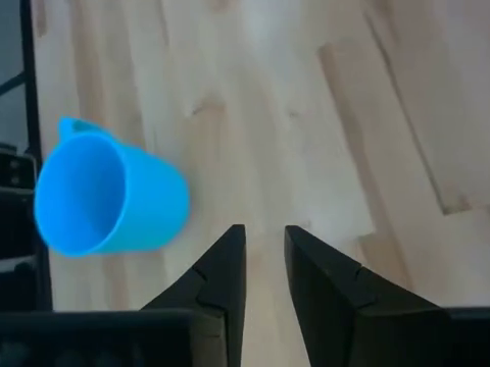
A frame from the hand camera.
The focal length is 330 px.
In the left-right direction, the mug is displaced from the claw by 13 centimetres to the left.
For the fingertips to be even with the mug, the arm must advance 17 centimetres.
